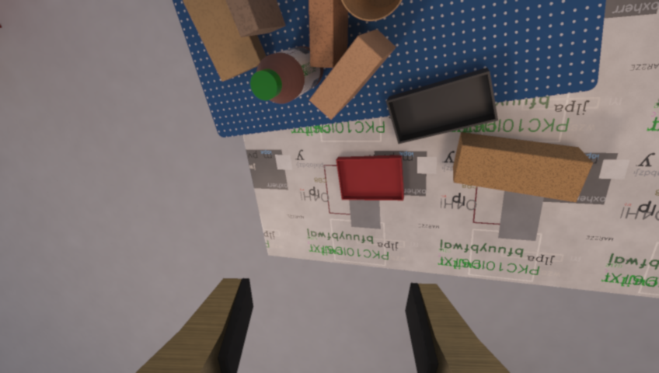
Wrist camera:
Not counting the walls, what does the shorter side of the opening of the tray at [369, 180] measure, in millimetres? 61
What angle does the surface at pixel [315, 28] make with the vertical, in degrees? 90
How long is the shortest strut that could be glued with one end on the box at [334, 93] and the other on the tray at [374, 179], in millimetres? 82
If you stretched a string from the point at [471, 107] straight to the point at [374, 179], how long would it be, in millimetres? 157
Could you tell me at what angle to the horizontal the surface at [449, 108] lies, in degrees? 0
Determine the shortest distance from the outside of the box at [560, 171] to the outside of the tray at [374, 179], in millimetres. 65
